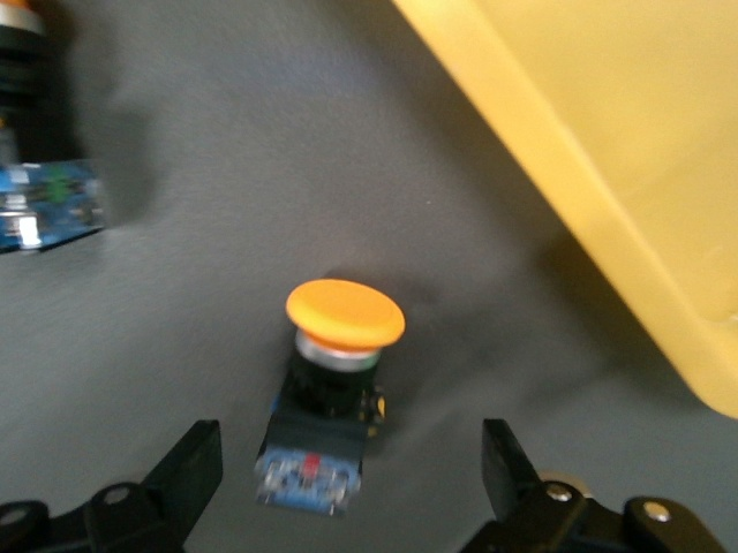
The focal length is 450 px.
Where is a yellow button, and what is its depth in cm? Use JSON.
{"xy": [344, 316], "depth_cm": 14.4}
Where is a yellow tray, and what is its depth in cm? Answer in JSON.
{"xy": [611, 97], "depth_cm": 14.7}
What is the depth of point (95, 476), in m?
0.18
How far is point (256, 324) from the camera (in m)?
0.17
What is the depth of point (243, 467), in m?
0.19
